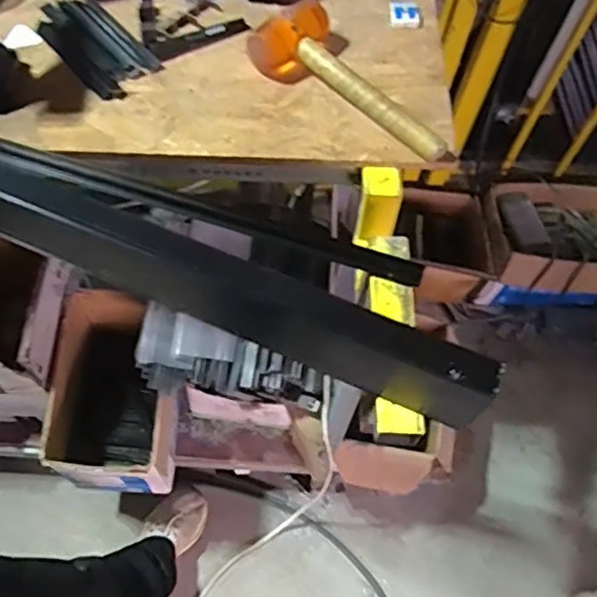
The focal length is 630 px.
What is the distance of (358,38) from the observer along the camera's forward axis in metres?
0.879

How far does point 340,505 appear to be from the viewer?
146.5 centimetres

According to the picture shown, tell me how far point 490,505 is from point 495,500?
0.015 meters

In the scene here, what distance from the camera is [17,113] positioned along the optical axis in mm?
788

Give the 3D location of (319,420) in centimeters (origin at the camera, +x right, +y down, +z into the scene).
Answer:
(3.6, 21.9, 112.8)

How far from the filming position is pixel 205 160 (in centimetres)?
76.7

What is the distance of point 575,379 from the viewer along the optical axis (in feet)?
5.661

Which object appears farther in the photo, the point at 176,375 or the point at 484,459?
the point at 484,459

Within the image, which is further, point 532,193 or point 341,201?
point 532,193

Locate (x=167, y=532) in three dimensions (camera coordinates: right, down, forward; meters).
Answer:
(-0.282, 0.500, 1.320)

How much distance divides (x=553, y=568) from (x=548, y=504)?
0.442 feet

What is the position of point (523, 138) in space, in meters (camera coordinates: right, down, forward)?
(0.551, -0.395, 1.602)

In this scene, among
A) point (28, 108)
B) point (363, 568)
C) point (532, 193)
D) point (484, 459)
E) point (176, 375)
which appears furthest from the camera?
point (532, 193)

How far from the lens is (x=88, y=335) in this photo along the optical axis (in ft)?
4.176

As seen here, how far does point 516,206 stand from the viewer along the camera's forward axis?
1.633 meters

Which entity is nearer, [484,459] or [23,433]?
[23,433]

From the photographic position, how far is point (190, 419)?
1364 millimetres

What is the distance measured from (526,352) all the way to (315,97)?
111.3cm

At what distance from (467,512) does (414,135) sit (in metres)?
1.032

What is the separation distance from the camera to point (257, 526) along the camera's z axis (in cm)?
141.5

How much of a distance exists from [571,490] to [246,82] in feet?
3.966

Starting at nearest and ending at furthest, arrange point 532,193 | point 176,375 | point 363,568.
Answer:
point 176,375
point 363,568
point 532,193

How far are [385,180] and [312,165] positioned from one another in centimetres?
9.2
